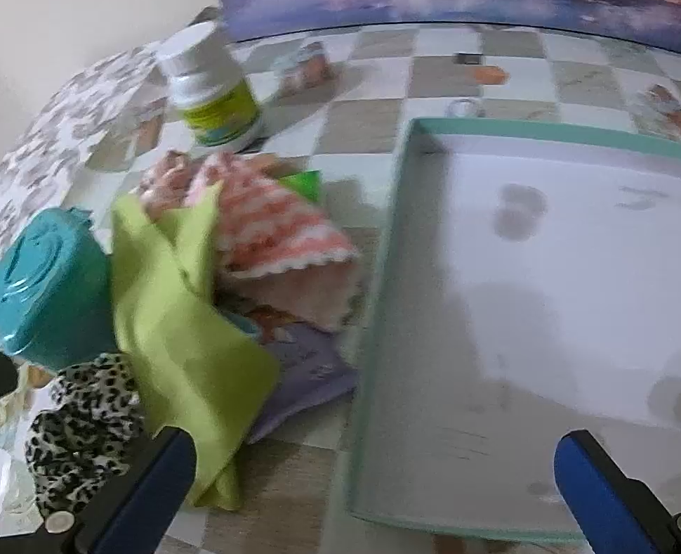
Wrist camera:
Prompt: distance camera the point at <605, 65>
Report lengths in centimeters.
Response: 30.1

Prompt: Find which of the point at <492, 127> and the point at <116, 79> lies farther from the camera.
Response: point at <116, 79>

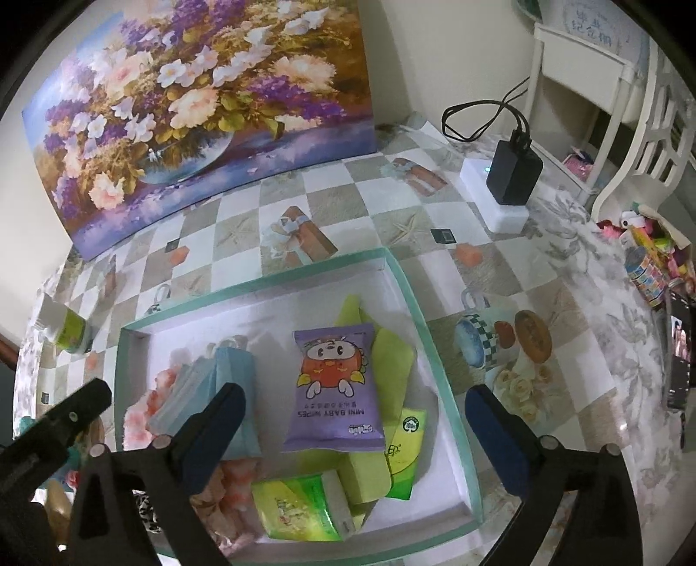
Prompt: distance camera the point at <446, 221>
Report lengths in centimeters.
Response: 26.8

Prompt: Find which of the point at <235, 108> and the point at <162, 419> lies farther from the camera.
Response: point at <235, 108>

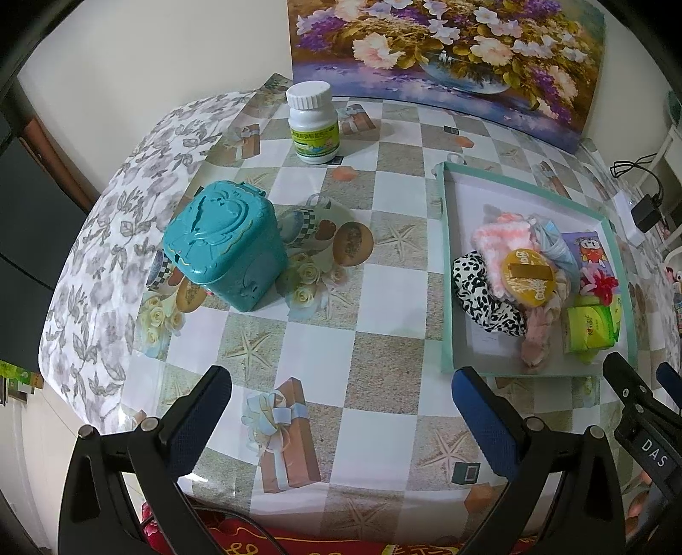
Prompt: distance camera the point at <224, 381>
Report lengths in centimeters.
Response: 9.7

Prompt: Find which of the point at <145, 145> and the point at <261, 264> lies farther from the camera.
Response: point at <145, 145>

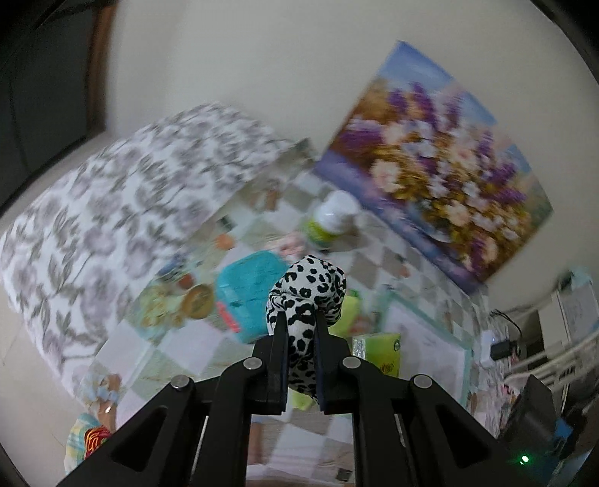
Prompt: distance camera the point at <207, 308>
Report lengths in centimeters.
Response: 27.2

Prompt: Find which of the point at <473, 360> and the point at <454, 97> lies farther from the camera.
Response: point at <473, 360>

